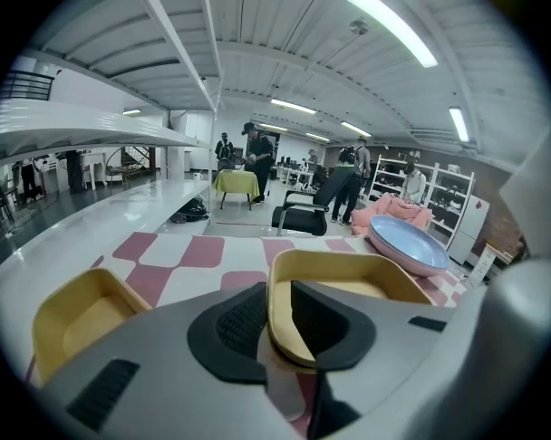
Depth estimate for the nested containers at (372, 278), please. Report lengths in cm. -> Around 15.2cm
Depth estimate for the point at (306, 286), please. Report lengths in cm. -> Around 9.4cm
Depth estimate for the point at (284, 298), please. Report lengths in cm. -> Around 13.0cm
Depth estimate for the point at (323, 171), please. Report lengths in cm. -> Around 520.3cm
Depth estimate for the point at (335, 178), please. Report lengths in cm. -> Around 115.8cm
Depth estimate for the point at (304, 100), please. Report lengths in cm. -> Around 302.0cm
